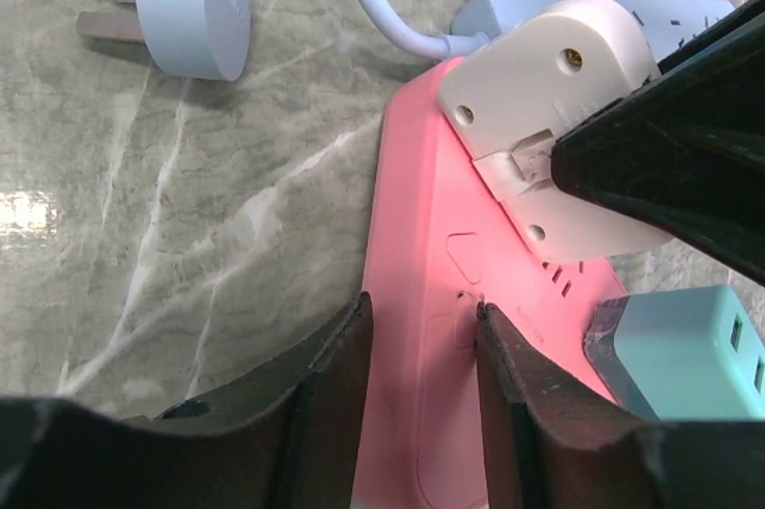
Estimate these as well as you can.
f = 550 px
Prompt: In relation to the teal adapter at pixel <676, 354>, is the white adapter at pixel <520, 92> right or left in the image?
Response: left

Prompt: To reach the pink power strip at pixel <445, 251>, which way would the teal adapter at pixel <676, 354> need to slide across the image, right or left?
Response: left

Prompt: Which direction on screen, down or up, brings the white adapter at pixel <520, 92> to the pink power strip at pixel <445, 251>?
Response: down

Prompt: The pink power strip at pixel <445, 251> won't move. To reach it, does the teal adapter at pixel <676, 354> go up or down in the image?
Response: up

